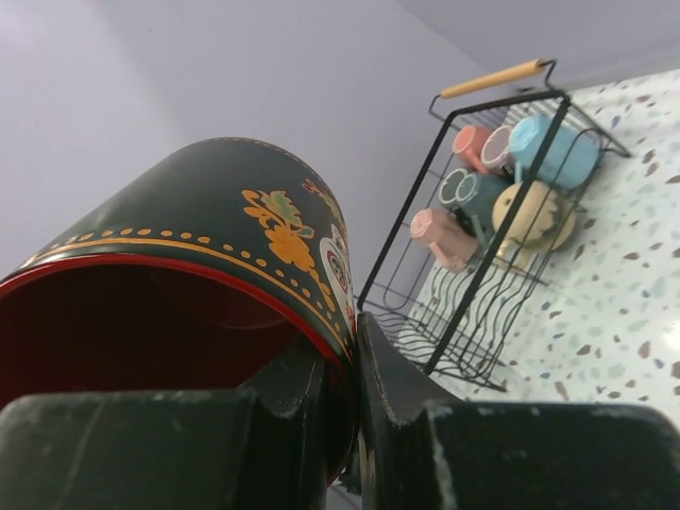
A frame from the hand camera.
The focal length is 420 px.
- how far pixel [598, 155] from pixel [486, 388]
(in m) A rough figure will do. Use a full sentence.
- A string stretched from pixel [598, 155] to pixel [486, 388] would measure 0.39 m.
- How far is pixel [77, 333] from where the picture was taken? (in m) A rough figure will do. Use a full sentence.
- The estimated depth of pixel [77, 333] from the camera is 0.13 m.
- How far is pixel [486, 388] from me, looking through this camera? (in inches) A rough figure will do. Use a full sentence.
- The camera is separated from pixel [486, 388] by 26 in.
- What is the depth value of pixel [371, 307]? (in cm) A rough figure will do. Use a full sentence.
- From where the picture was taken, pixel [371, 307] is about 91 cm away.
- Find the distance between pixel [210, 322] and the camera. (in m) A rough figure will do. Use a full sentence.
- Looking through the camera, pixel [210, 322] is about 0.17 m away.
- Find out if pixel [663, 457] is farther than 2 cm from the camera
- yes
